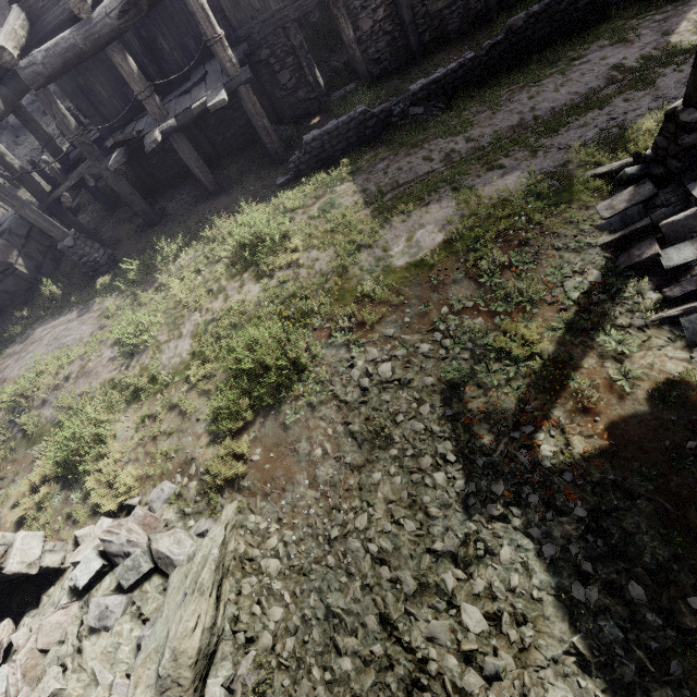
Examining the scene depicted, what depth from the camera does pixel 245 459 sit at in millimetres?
5711

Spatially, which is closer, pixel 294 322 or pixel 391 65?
pixel 294 322

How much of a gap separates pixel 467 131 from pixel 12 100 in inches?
521

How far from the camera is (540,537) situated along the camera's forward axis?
388 centimetres

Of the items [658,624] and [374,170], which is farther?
[374,170]

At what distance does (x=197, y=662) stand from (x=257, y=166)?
1180cm

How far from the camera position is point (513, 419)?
4582 mm

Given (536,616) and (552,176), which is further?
(552,176)

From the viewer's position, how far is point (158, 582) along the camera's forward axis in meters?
4.91

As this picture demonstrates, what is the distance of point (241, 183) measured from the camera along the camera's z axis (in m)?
10.9

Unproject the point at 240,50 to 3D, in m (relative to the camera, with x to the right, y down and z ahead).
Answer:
(-3.03, -8.32, 9.73)

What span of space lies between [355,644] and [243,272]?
721 cm

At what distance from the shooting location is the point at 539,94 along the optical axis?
778cm

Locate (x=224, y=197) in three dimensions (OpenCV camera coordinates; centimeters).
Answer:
(-385, -470, 1087)

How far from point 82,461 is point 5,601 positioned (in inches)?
88.2

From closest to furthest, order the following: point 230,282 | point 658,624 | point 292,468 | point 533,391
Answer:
point 658,624, point 533,391, point 292,468, point 230,282

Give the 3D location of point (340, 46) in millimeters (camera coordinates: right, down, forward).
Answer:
(-320, -11829, 13641)

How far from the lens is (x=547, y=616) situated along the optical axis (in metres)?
3.55

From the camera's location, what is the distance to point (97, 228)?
12.8 m

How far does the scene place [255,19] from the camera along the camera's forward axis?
388 inches

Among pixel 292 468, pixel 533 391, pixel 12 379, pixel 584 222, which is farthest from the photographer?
pixel 12 379

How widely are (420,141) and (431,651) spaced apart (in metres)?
9.59

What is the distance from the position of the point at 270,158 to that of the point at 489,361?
9.85m
